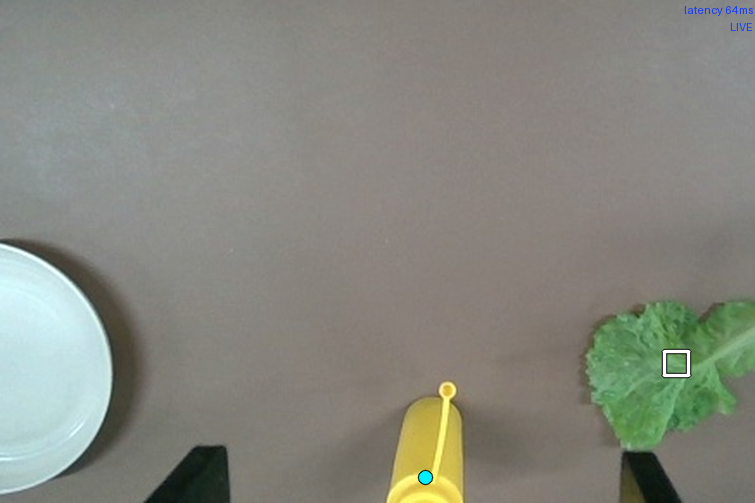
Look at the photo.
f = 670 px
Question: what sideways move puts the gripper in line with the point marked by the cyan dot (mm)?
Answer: 17 mm left

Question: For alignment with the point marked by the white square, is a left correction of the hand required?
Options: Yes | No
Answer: No

